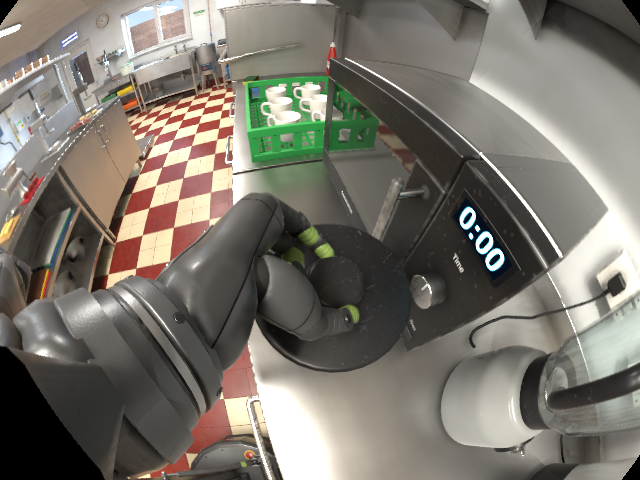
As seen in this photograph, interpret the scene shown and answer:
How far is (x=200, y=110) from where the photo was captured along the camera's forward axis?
9.421 feet

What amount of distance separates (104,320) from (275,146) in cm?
60.7

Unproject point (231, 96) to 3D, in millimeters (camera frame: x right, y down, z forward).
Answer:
(-1481, -2402, 3182)

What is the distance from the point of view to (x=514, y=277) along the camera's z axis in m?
0.13

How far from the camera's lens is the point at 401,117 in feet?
0.75

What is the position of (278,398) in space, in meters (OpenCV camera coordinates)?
(-0.062, 0.235, 0.286)

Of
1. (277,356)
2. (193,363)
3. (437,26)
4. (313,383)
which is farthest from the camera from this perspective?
(437,26)

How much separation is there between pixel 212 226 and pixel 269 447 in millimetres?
1045

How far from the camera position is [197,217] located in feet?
5.34

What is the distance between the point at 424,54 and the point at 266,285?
933 mm

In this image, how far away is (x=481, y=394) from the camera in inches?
7.83

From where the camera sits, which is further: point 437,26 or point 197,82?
point 197,82

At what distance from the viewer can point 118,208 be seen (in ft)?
5.44

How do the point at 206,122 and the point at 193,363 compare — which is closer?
the point at 193,363

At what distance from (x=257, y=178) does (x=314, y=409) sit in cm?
51.4

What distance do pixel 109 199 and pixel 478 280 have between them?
7.447ft

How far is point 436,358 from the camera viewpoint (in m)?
0.33

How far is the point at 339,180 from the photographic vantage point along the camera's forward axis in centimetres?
48.7

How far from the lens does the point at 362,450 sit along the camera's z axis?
0.786 feet

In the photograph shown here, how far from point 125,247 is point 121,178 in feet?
2.29

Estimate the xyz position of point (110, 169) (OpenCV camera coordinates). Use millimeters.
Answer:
(-1815, -611, 1366)

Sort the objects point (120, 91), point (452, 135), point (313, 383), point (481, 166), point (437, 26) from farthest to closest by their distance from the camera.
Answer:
point (120, 91) > point (437, 26) > point (313, 383) > point (452, 135) > point (481, 166)

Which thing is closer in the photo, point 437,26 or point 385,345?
point 385,345
